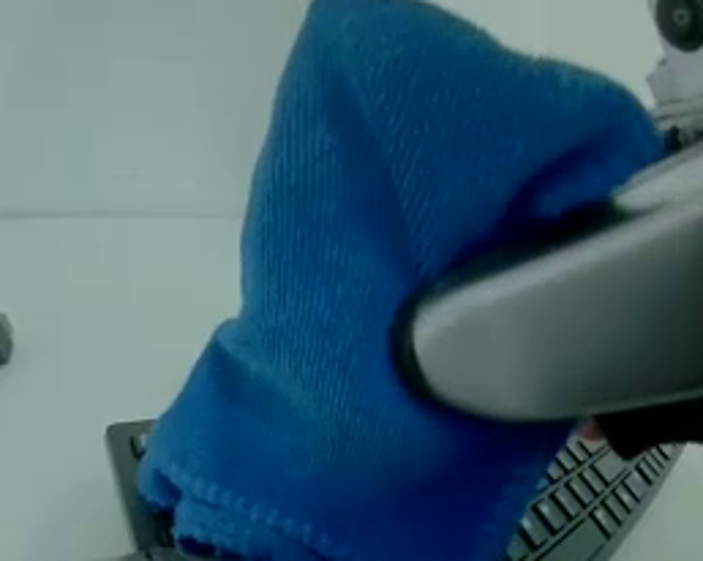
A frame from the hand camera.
How far away from the viewer does the spot at (25,349) sit? Tell me briefly.

166 mm from the camera.

If I'm looking through this camera, how far away is the spot at (28,371)? Tell me briefly.

Roughly 154 mm from the viewpoint.

Which one is closer up, the spot at (192,36) or the spot at (344,99)? Tell me briefly.

Should be the spot at (344,99).

